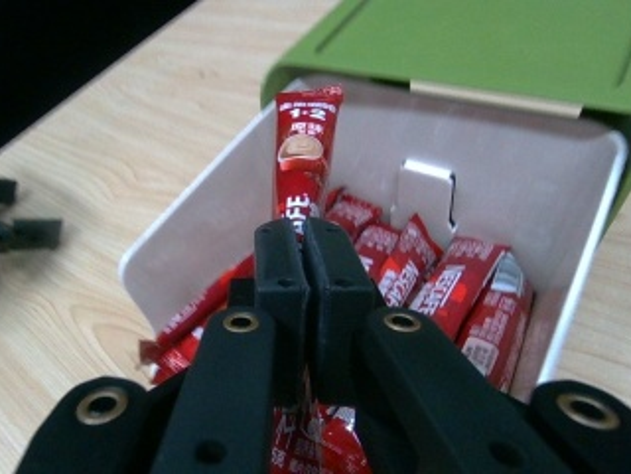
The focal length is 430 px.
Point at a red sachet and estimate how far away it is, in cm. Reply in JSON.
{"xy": [450, 291], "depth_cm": 17.4}
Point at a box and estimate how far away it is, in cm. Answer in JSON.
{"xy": [543, 166], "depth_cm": 16.9}
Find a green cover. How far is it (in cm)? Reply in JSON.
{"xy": [578, 52], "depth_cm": 15.8}
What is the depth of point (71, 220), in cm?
36.4
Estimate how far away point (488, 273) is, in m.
0.185
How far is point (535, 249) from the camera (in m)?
0.194
